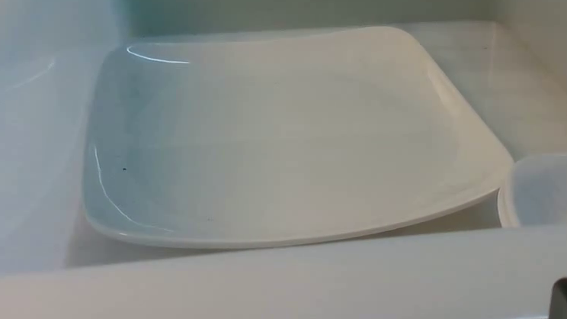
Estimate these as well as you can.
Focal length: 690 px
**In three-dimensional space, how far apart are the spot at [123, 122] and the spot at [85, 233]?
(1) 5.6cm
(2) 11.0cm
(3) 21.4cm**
(2) 11.0cm

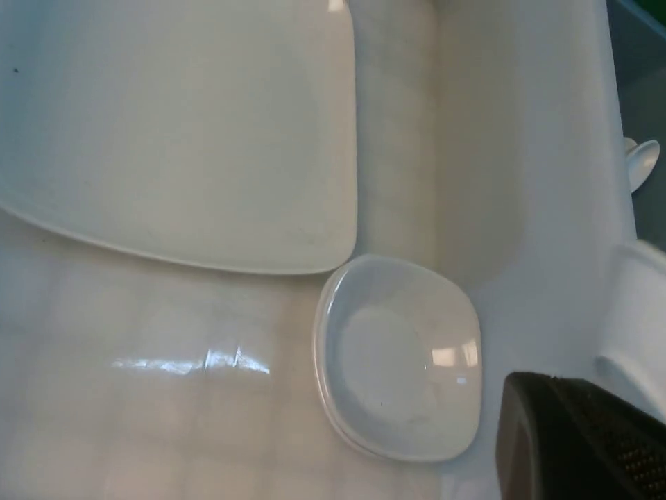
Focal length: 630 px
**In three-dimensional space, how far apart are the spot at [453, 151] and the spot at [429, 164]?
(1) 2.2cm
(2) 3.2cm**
(1) 2.2cm

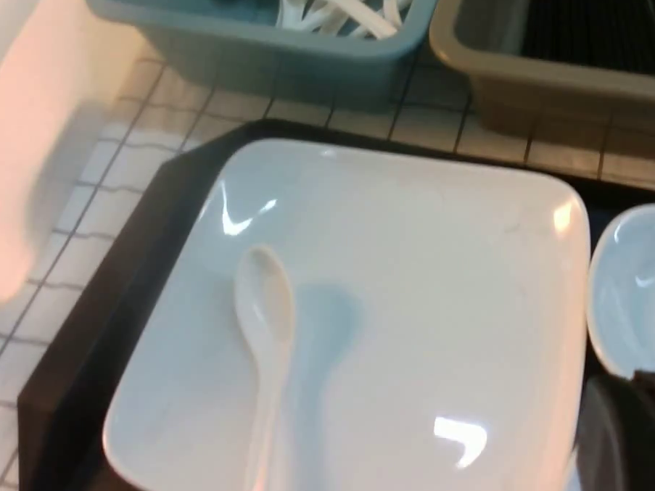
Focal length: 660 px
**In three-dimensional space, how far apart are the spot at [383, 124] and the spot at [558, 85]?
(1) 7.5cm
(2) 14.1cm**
(2) 14.1cm

